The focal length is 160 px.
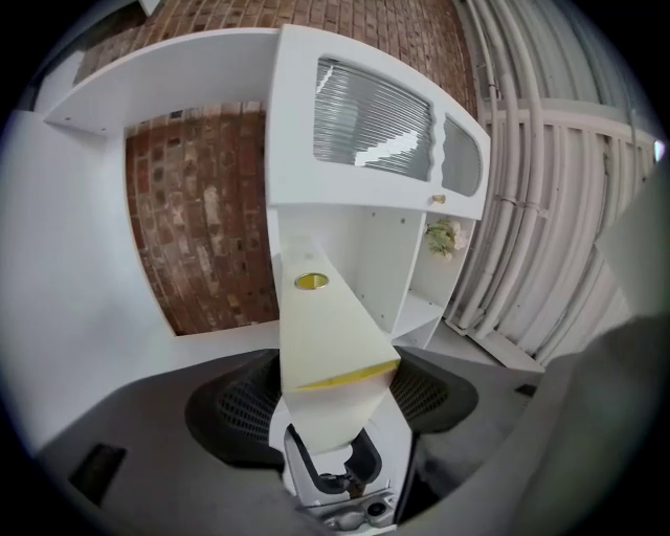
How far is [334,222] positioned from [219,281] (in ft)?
1.512

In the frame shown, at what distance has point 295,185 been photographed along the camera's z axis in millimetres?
193

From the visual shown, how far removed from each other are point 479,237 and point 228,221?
56.45 inches

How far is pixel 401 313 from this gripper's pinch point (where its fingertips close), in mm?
558

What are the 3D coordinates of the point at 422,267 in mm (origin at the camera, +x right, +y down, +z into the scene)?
(401, 1, 688)

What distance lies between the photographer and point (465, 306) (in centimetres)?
105.2

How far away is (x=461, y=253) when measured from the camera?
0.516 metres

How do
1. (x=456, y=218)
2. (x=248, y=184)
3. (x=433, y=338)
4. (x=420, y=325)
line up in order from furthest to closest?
(x=433, y=338) → (x=420, y=325) → (x=456, y=218) → (x=248, y=184)

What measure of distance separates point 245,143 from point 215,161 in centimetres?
10.5

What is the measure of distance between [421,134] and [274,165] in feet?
0.936

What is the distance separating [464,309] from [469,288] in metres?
0.175

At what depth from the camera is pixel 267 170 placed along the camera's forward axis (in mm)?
173

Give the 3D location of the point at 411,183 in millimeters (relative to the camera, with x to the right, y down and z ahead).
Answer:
(142, -158, 263)

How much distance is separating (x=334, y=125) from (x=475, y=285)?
1.354 metres

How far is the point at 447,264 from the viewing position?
0.572m

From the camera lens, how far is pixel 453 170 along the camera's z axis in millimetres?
301

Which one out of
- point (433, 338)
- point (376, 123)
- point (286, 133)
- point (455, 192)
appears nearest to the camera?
point (286, 133)

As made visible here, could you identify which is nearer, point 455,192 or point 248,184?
point 455,192

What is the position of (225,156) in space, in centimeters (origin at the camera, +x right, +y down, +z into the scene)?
(-33.0, -33.0, 35.6)

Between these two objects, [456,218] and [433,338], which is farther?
[433,338]

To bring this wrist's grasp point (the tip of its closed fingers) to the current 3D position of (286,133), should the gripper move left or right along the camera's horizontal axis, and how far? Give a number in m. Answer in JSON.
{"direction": "left", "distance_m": 0.071}

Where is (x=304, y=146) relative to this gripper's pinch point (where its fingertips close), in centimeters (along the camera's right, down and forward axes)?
(-5.0, -21.2, 6.5)

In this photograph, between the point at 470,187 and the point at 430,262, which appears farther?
the point at 430,262

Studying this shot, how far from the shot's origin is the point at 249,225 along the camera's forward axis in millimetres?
471

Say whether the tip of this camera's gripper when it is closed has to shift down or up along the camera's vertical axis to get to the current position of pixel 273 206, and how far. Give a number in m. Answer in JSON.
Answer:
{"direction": "up", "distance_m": 0.139}

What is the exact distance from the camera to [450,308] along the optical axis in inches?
48.24

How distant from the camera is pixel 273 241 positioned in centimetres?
23.0
